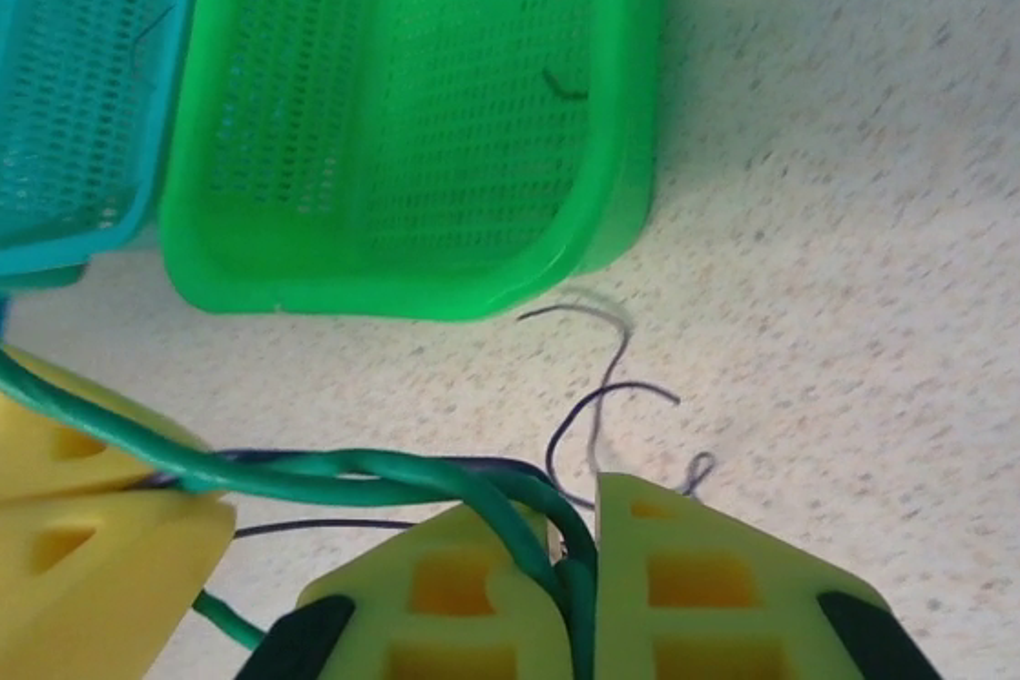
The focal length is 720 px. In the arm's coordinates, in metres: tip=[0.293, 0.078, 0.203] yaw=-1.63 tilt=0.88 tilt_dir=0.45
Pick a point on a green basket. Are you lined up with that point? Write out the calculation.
Green basket: at (409, 81)
Where the gripper would land if lowered vertically: (859, 473)
Error right in the image ≈ -0.226 m
Error up in the image ≈ 0.219 m
Image right, in the arm's axes = (cos(yaw), sin(yaw)) = (cos(-1.63), sin(-1.63)) = (-0.059, -0.998)
Image up, in the arm's axes = (-sin(yaw), cos(yaw)) = (0.998, -0.059)
Move = error right × image right + error up × image up = -0.226 × (-0.059, -0.998) + 0.219 × (0.998, -0.059) = (0.232, 0.213) m
Goal = tip + move = (0.293, 0.078) + (0.232, 0.213) = (0.525, 0.291) m
Distance to move = √(0.232² + 0.213²) = 0.315 m
Lined up (within 0.02 m)? 0.315 ≥ 0.02, so no
